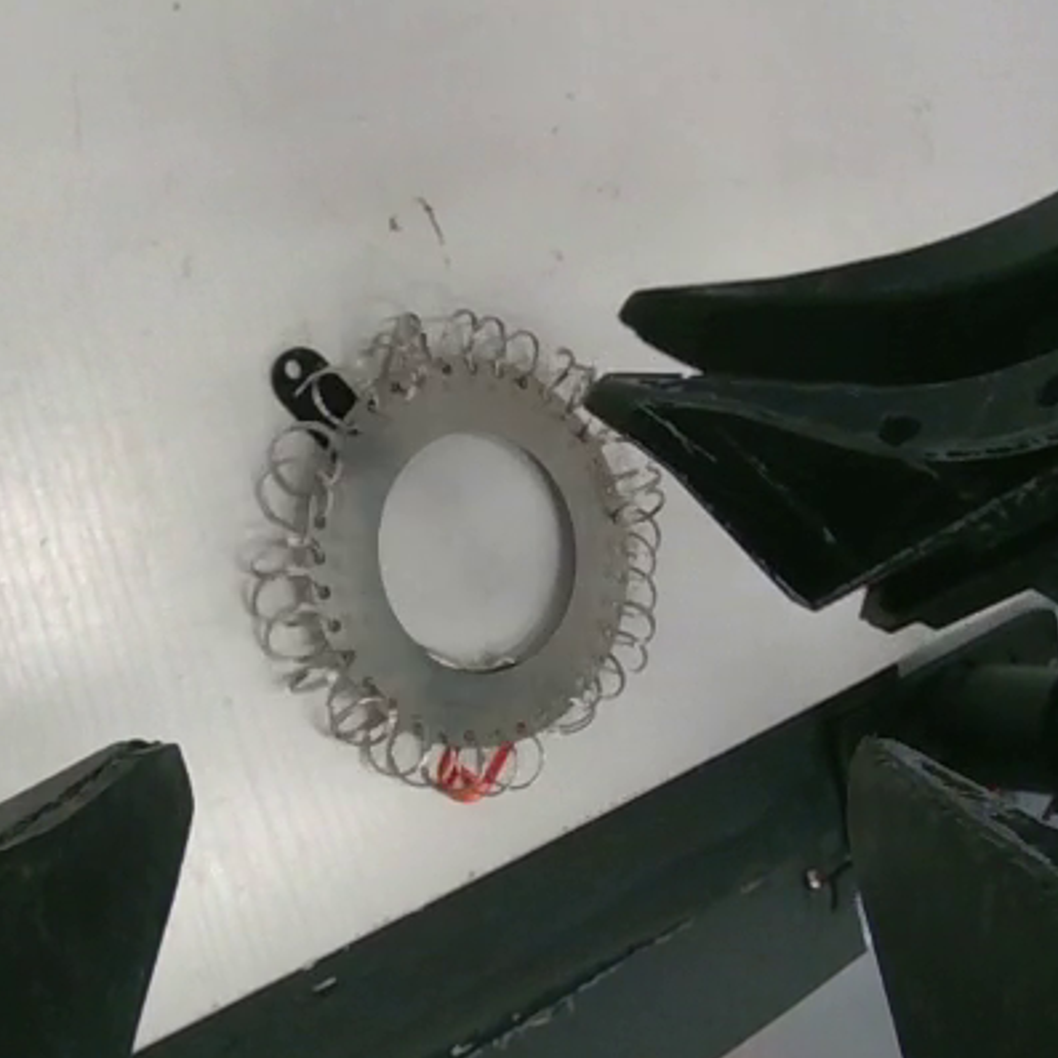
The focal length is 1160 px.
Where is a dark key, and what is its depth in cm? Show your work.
Position in the image: (305, 382)
Edges: (277, 356), (338, 416)
Size in pixels = sqrt((338 - 277)**2 + (416 - 356)**2) = 86 px
True size ~ 2.6 cm
Depth = focal length * true size / size in pixels = 1160 * 2.6 / 86 = 35.1 cm
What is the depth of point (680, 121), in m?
0.45
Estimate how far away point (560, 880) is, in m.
0.43
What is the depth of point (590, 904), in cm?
44.5
